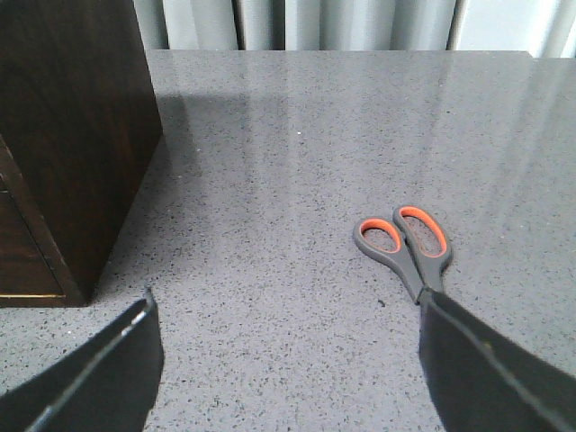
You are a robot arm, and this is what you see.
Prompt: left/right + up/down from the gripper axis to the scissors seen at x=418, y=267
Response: right by 105 millimetres; down by 99 millimetres

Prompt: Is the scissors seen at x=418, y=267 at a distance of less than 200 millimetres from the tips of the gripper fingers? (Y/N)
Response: N

